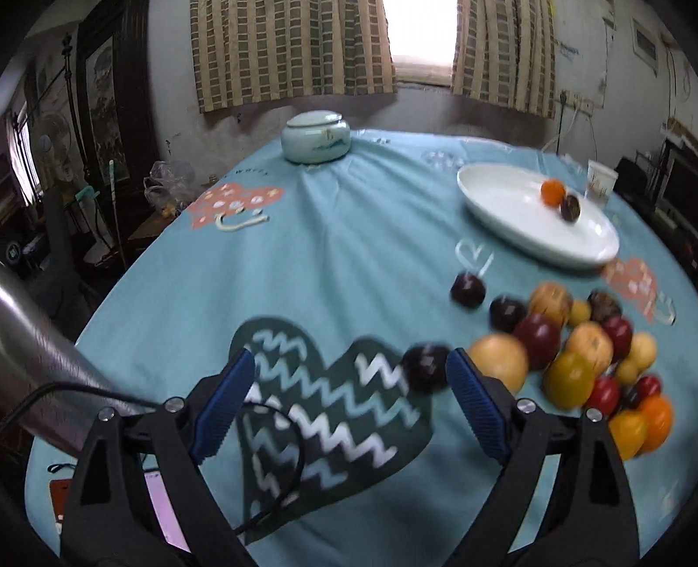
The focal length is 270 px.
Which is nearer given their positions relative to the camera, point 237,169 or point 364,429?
point 364,429

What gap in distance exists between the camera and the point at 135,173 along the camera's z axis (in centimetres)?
99.3

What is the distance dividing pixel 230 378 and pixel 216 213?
0.309m

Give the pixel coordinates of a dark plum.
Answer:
(423, 367)

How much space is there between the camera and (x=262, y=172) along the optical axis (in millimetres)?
435

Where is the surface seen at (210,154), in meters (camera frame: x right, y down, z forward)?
(-0.703, -0.648, 1.117)

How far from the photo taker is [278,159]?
0.484 metres

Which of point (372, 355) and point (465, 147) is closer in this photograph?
point (372, 355)

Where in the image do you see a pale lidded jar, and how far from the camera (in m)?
[315, 137], 0.423 m

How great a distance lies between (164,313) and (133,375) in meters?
0.067

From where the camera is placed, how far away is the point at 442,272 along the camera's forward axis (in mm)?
235

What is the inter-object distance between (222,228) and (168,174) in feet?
2.764

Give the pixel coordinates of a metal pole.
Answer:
(39, 362)

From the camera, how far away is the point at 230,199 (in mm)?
356

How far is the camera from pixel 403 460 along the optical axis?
12.5 centimetres

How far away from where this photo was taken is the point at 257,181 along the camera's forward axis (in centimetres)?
40.6

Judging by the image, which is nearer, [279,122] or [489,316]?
[489,316]

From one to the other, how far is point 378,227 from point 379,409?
0.199 metres

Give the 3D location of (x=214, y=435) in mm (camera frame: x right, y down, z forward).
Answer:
(-42, 48, 67)

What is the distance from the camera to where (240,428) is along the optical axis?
0.139 metres

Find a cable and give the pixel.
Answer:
(301, 456)
